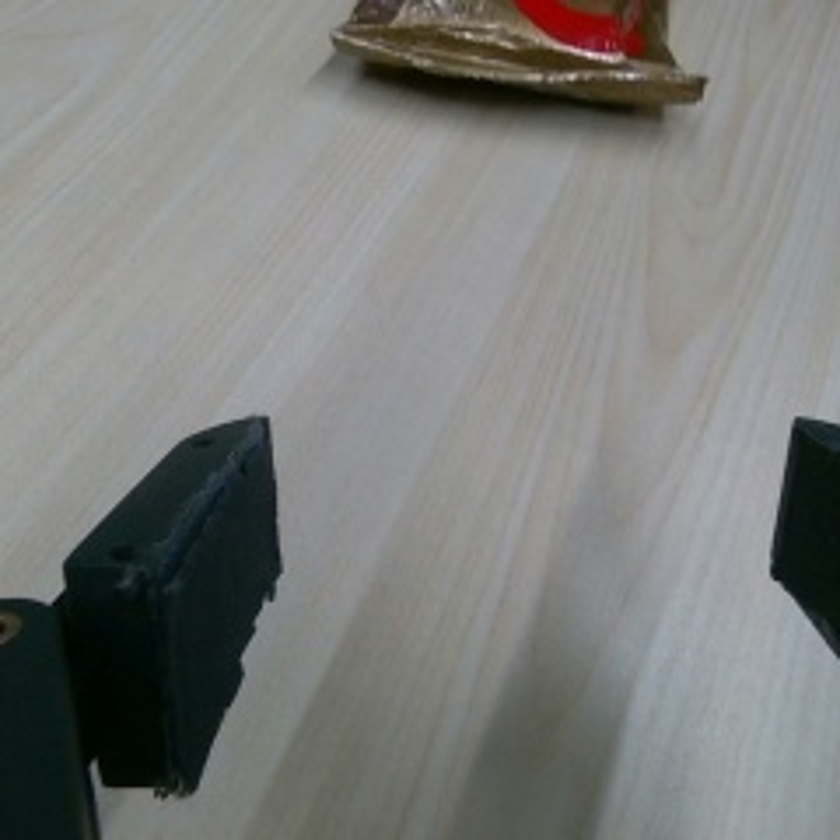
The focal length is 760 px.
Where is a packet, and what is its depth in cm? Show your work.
Position in the image: (516, 40)
Endpoints: (355, 54), (673, 54)
Span in the image = 673 − 355 = 318 px
Actual span ≈ 8.6 cm
Depth = focal length × actual span ÷ span in the image = 760 × 8.6 ÷ 318 = 20.6 cm
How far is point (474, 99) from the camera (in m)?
0.206
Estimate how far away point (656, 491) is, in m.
0.152
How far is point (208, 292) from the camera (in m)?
0.164
